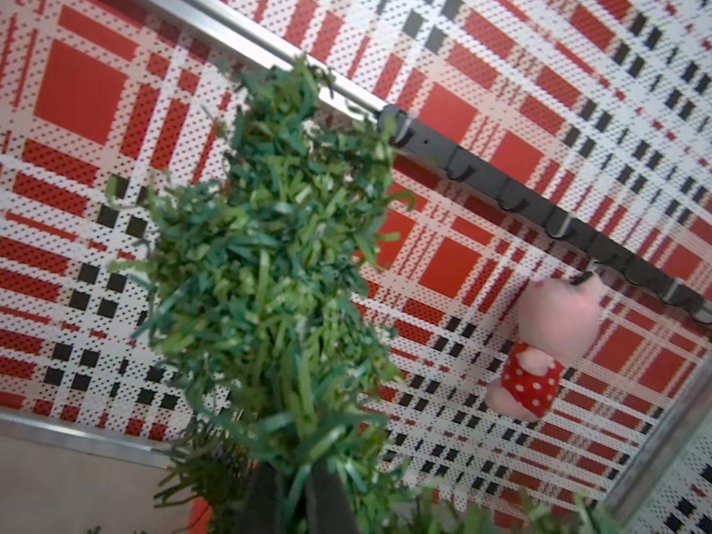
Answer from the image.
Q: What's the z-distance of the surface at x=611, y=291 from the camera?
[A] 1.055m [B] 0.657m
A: B
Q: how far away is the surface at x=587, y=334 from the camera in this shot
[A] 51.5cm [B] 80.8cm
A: A
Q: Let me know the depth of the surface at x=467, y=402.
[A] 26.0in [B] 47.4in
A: A
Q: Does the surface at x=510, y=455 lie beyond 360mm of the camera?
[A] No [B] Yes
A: B
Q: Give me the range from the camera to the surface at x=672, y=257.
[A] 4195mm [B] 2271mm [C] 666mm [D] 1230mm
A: C
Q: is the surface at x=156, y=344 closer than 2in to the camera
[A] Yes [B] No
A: B
